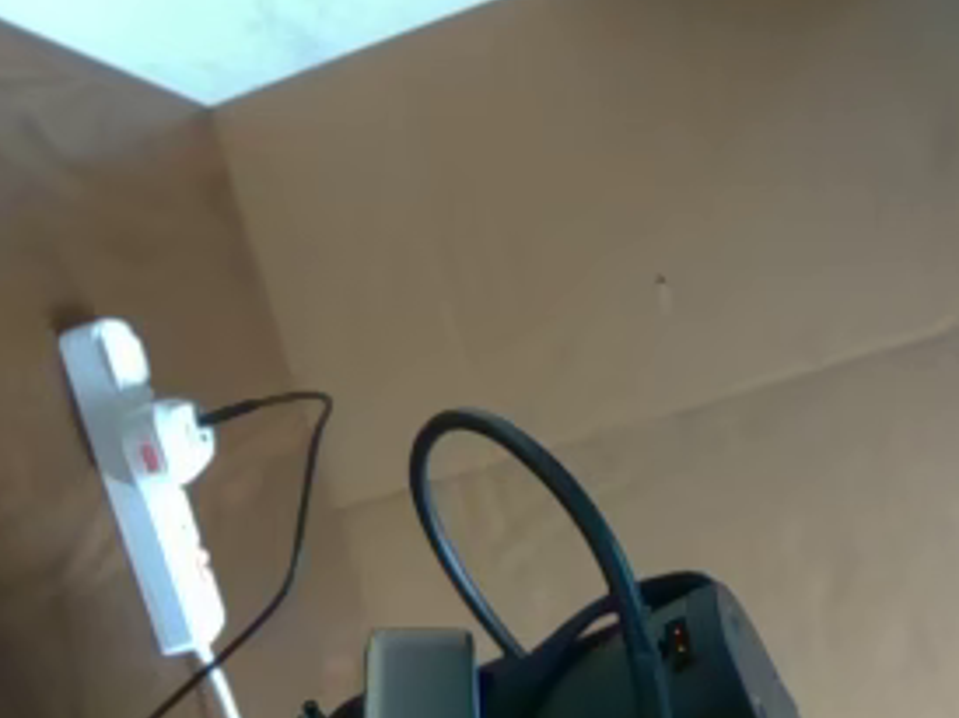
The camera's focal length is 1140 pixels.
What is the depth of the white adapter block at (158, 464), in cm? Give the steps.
Real size ~ 20.8 cm
Endpoints: (109, 320), (216, 631)
Apparent size = sqrt((216 - 109)**2 + (631 - 320)**2) = 329 px
Depth = focal length * real size / apparent size = 1140 * 20.8 / 329 = 72.1 cm
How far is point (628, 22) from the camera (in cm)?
104.5
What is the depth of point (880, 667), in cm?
103.4
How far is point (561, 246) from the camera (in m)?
1.070
